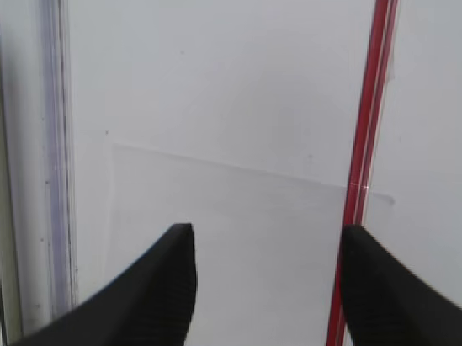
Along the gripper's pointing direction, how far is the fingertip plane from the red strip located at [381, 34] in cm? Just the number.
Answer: 11.0
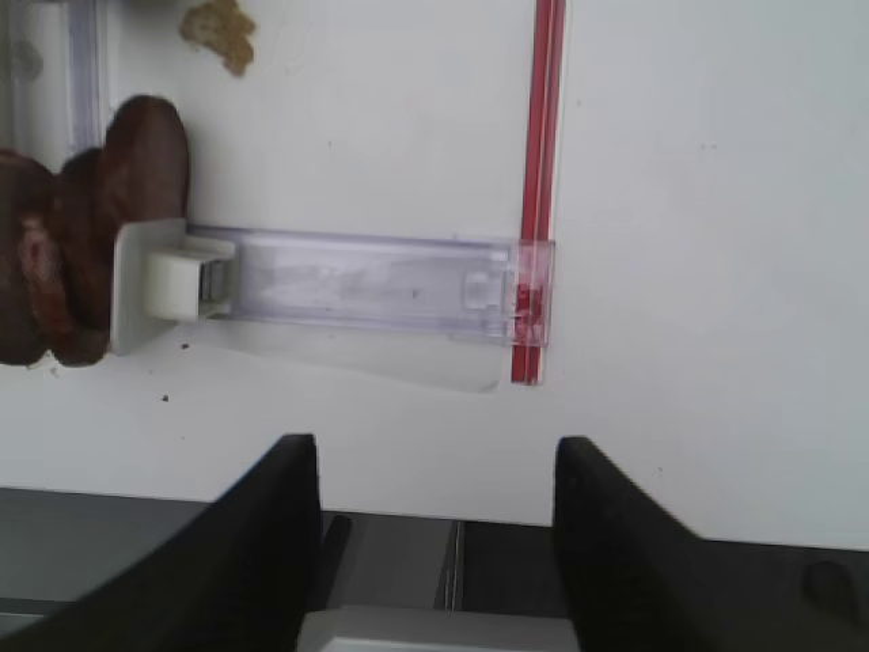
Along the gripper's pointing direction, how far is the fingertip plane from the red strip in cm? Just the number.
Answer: 13.7
